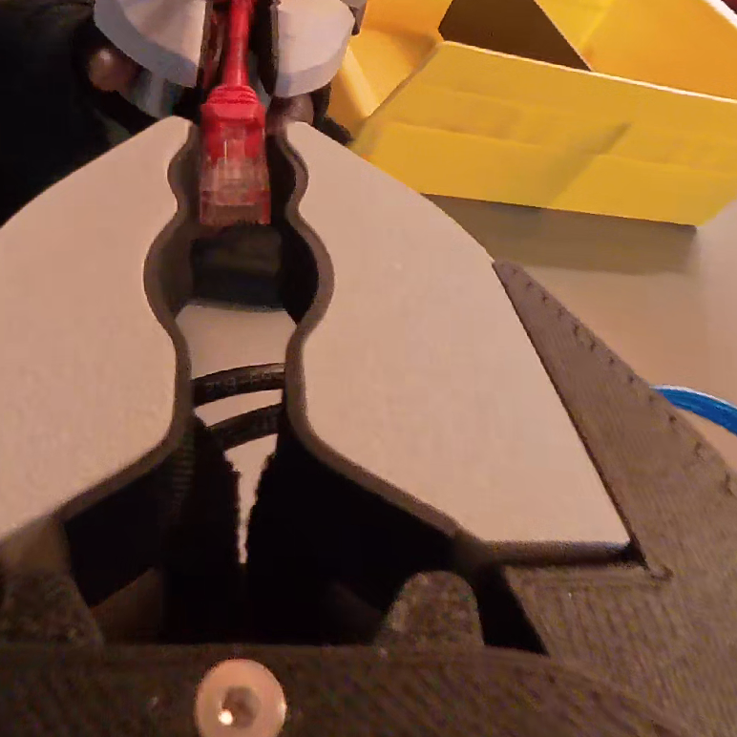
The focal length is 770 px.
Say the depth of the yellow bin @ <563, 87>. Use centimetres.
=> Around 37.4 centimetres.
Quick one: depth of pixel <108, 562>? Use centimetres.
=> Around 7.4 centimetres.
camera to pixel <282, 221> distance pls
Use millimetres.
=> Around 121 millimetres.
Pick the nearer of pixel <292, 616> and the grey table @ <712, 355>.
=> Pixel <292, 616>.
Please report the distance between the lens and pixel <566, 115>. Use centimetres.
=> Around 39.7 centimetres.
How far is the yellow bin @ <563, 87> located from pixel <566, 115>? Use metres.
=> Around 0.024 metres.
